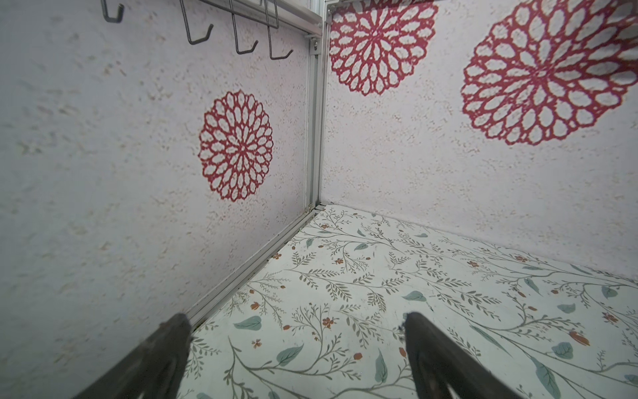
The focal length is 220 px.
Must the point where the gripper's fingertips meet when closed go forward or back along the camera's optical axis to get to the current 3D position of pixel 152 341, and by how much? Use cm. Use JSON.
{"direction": "back", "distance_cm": 1.9}

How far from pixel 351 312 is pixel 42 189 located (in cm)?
33.6

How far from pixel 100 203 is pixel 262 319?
8.39 inches

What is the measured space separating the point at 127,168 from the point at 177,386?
233 mm

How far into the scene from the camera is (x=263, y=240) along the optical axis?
49.2cm

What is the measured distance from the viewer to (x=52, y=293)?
20.8 centimetres

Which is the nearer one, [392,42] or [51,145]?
[51,145]

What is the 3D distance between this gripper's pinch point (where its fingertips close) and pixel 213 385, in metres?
0.190

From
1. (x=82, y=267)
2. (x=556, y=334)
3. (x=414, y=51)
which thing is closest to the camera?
(x=82, y=267)

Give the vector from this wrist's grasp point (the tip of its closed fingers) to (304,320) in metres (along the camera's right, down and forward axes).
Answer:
(0.006, 0.092, 0.184)

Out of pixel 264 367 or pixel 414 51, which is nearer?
pixel 264 367

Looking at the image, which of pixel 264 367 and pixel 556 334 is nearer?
pixel 264 367

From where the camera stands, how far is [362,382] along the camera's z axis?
21.9 cm

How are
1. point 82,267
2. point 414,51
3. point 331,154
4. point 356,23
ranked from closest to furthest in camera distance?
point 82,267 → point 414,51 → point 356,23 → point 331,154

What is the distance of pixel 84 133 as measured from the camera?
0.677 ft

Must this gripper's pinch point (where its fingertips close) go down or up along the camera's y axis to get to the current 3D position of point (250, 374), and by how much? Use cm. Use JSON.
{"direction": "down", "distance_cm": 11.6}

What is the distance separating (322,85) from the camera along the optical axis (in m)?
0.510

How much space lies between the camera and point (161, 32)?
24.1 centimetres

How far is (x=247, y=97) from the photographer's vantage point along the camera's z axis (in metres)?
0.365

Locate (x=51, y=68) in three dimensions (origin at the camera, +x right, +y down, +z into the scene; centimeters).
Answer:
(-20.1, -9.8, 18.0)

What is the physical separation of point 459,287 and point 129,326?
1.469ft

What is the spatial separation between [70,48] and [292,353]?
337 millimetres

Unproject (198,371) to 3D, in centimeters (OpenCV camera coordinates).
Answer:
(-10.3, 16.6, 22.7)

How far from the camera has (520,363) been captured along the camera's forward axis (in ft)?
0.770

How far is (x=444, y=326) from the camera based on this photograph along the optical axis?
27.1 cm

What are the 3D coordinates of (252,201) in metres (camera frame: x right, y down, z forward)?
(-0.094, 0.008, 0.432)

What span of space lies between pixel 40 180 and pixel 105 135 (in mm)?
61
